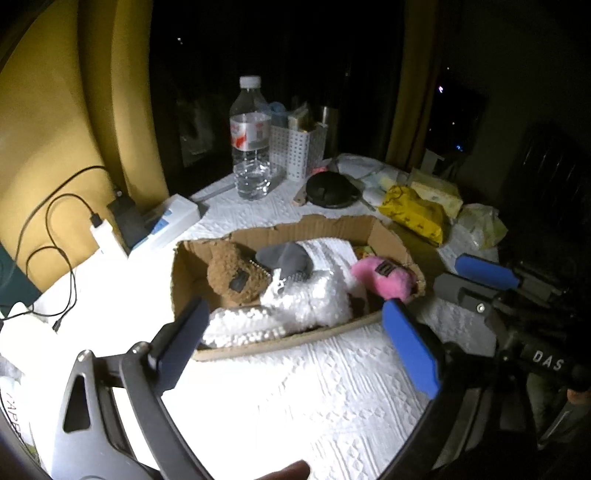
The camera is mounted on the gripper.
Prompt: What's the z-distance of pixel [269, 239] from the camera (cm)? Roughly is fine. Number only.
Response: 27

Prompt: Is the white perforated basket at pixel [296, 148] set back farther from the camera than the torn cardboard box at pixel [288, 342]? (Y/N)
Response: Y

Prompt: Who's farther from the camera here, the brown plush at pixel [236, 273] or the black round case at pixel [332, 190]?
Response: black round case

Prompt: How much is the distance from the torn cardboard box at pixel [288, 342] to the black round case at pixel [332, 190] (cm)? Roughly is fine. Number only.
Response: 28

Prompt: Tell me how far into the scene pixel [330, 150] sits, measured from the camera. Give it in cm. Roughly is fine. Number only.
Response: 53

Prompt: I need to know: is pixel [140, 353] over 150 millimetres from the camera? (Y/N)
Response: N

